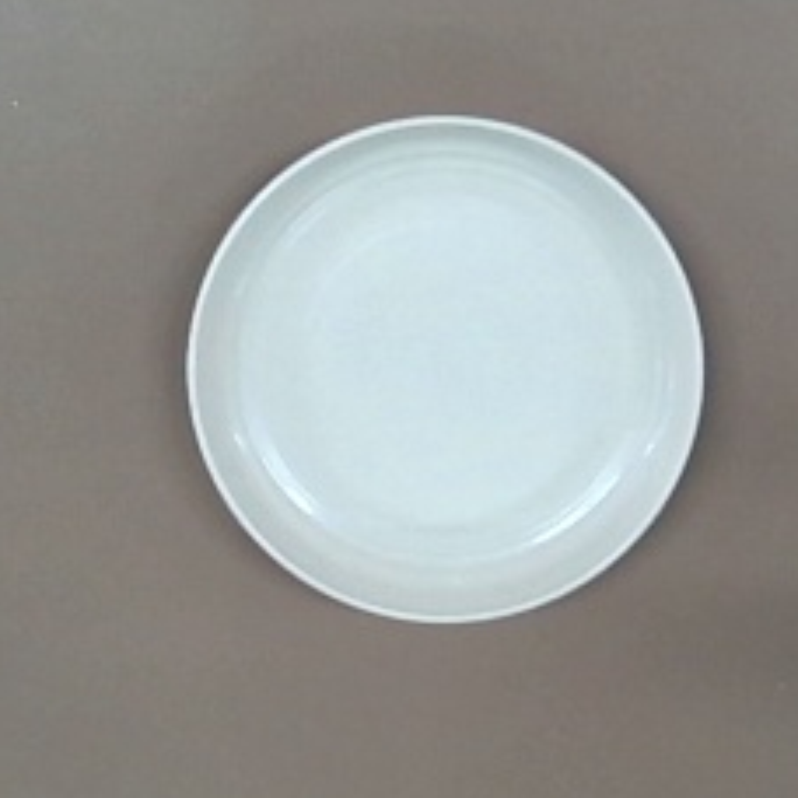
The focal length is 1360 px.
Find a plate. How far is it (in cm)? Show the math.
Position in the image: (449, 330)
Endpoints: (265, 189), (626, 551)
Span in pixels = √((626 − 265)² + (551 − 189)²) = 511 px
True span ≈ 19.9 cm
Depth = focal length × true span ÷ span in pixels = 1360 × 19.9 ÷ 511 = 53.0 cm
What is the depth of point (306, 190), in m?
0.515
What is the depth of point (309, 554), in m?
0.547
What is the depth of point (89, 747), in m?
0.584
